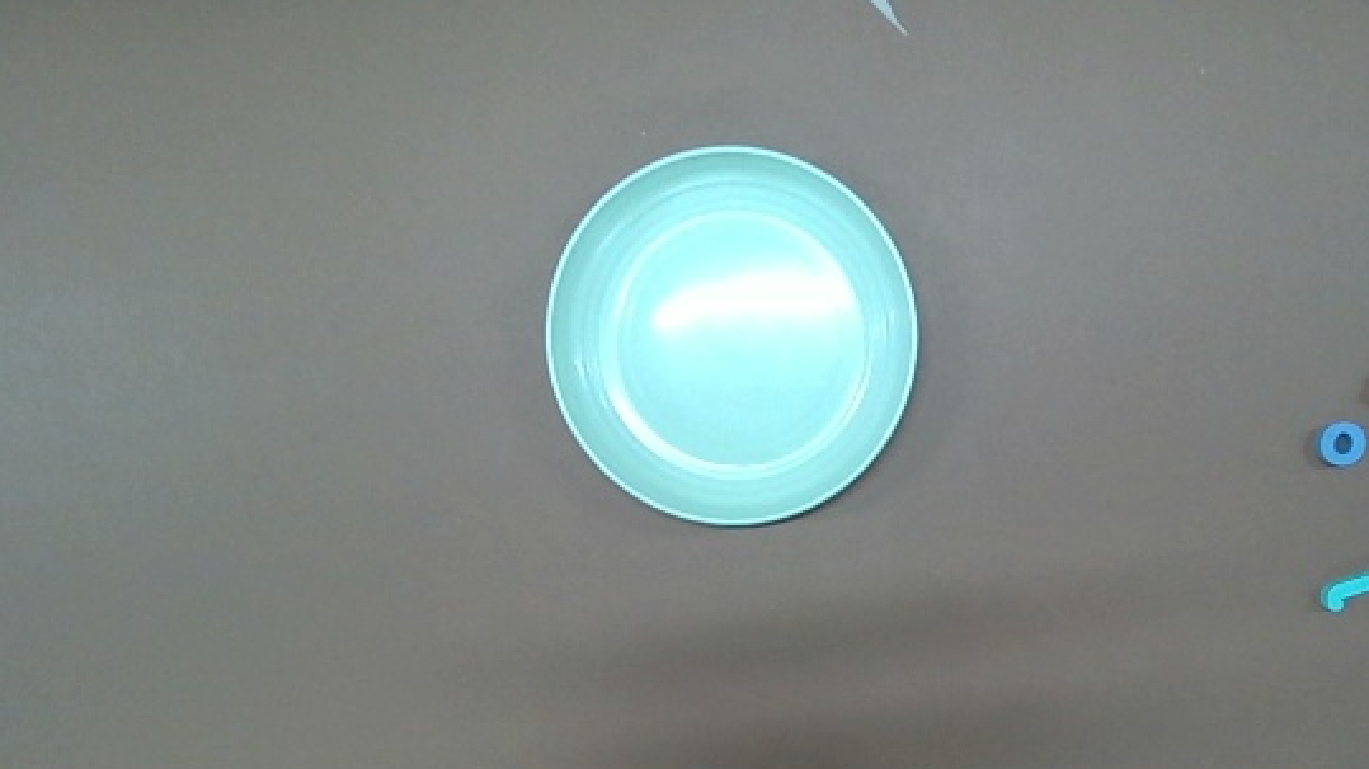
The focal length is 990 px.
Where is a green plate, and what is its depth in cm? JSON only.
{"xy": [735, 336], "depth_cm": 54.0}
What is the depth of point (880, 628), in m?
0.563
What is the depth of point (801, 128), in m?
0.530
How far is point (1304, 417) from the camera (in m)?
0.545
